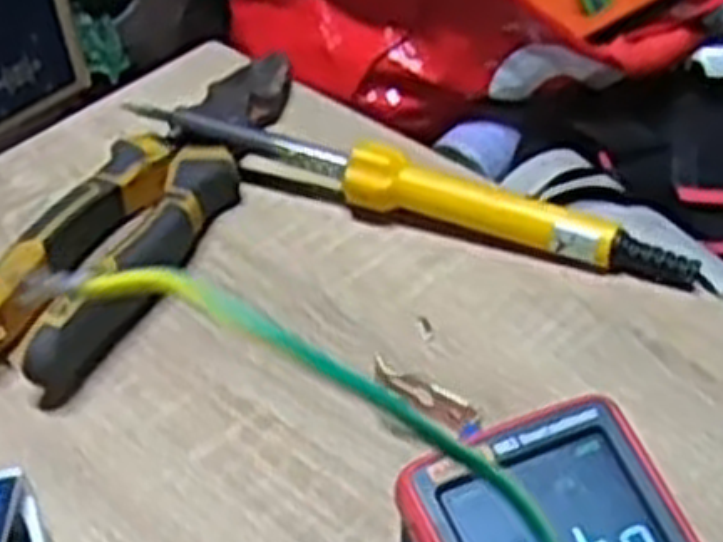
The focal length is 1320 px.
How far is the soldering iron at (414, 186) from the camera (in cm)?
56.1
